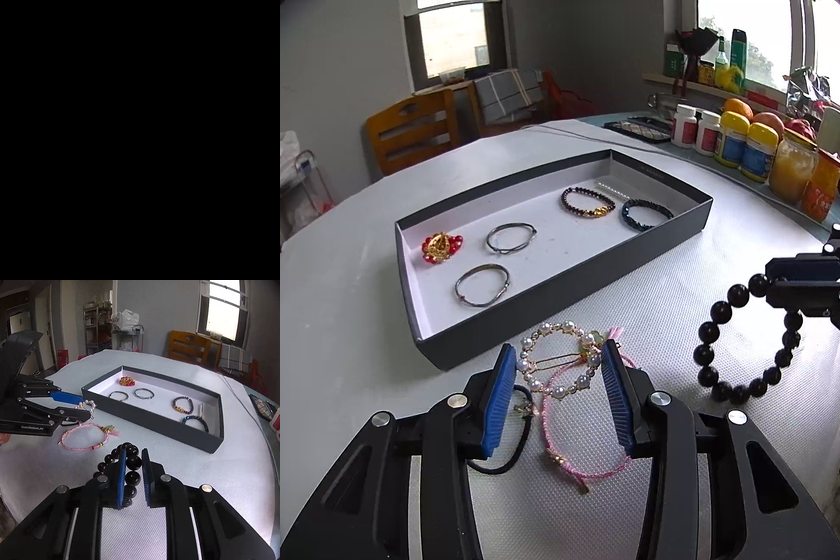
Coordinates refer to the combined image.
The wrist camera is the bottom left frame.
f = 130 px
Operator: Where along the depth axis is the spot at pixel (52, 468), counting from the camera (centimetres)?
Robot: Roughly 16.3 centimetres from the viewpoint.
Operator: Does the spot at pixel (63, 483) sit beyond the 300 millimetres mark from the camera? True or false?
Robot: false
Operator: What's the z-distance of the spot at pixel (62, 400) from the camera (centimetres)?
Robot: Close to 19.4 centimetres.
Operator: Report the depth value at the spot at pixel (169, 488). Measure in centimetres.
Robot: Around 6.6 centimetres.
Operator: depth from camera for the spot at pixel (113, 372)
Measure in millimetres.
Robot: 351 millimetres or so.
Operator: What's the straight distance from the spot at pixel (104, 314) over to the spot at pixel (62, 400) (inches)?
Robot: About 104.6 inches, straight-line.
